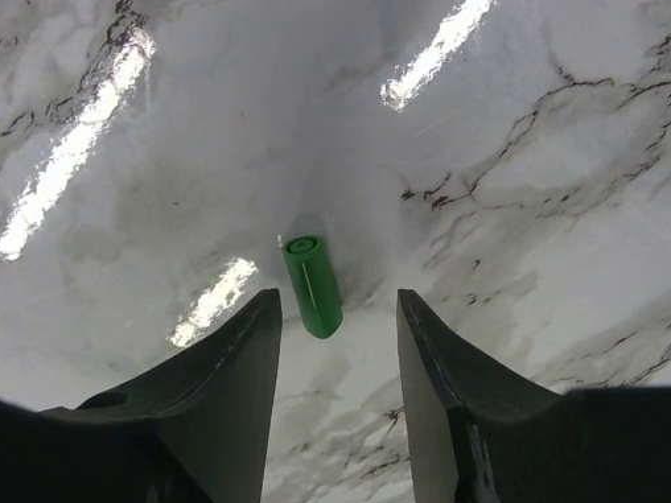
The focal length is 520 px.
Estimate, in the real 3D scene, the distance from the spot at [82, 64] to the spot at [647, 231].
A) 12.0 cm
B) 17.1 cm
B
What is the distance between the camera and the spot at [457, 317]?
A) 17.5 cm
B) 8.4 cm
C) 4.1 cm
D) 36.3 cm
A
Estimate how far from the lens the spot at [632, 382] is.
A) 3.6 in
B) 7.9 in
B
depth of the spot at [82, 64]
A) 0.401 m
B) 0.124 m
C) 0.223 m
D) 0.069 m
B
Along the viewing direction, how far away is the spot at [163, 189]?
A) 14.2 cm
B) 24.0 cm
A
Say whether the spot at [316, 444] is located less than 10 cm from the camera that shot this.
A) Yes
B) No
B
